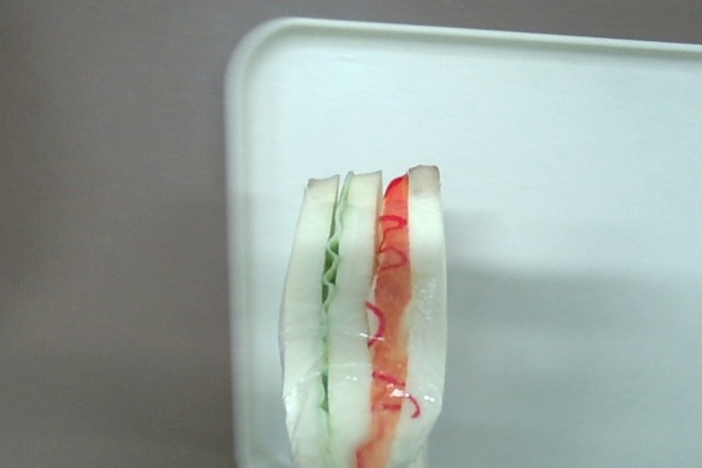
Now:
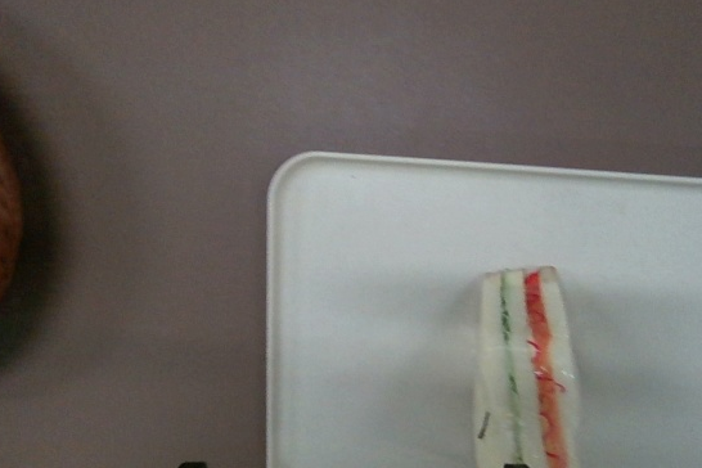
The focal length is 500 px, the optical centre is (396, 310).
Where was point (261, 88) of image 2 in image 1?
out of view
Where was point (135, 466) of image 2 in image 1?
[63, 462]
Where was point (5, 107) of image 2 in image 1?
out of view
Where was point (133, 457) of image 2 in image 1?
[59, 450]
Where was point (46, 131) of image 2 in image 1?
out of view
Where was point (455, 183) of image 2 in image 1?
[484, 66]
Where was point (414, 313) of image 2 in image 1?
hidden
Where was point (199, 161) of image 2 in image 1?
[131, 36]
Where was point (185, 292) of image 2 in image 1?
[121, 225]
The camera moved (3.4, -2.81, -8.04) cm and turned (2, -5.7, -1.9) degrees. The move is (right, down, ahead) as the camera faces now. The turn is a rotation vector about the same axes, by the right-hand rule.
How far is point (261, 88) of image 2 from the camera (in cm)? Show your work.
Match in image 1: out of view, so can't triangulate
Estimated depth ~ 32.6 cm
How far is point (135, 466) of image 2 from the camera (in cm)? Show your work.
Match in image 1: (63, 462)
Lens distortion: small
Corrected for the turn = (63, 462) rotated by (-2, 5.7, 1.9) degrees = (123, 462)
Disparity in x = 123 - 135 = -12 px
Pixels from centre = 123 - 396 = -273 px
Depth = (focal length * move right - pixels from centre * move ahead) / disparity = (500 * 3.4 - (-273) * (-8.04)) / (-12) = (1700 - 2194.92) / (-12) = -494.92 / (-12) = 41.2 cm
